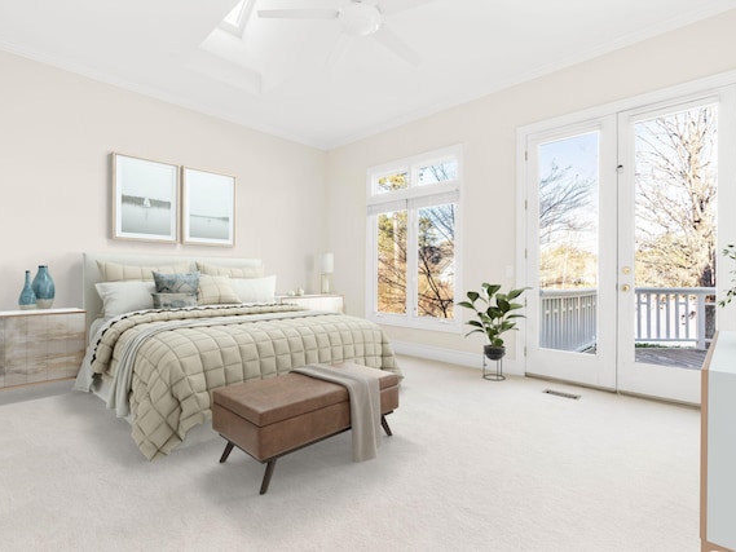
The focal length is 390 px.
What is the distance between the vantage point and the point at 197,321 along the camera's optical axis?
114 inches

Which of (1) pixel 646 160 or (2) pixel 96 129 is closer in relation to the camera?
(1) pixel 646 160

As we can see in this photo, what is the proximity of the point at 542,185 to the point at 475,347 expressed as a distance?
1825 mm

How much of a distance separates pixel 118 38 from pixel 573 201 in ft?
14.2

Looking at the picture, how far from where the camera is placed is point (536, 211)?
3.87 meters

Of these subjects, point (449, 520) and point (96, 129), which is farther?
point (96, 129)

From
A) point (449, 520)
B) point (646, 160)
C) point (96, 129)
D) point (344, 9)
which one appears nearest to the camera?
point (449, 520)

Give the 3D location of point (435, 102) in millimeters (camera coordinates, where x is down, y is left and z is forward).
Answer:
(-2029, -785, 4547)

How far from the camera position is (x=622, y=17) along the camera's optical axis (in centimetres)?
306

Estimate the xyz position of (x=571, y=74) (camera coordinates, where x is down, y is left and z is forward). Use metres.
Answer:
(-1.89, -1.90, 3.64)

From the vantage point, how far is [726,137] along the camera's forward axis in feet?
9.49

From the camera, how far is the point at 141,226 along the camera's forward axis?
4.19 m

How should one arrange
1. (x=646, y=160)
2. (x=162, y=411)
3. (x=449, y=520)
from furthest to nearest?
1. (x=646, y=160)
2. (x=162, y=411)
3. (x=449, y=520)

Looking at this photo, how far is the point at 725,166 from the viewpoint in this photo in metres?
2.89

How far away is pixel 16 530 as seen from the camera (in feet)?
5.02

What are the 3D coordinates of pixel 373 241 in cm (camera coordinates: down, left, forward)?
(-49, -7, 547)

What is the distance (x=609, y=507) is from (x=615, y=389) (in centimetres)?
198

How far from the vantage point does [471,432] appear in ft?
8.25

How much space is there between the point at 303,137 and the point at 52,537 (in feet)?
16.9

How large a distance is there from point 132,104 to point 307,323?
10.5ft

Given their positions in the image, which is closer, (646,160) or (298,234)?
(646,160)

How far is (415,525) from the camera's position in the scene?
158 cm

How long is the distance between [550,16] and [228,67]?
120 inches
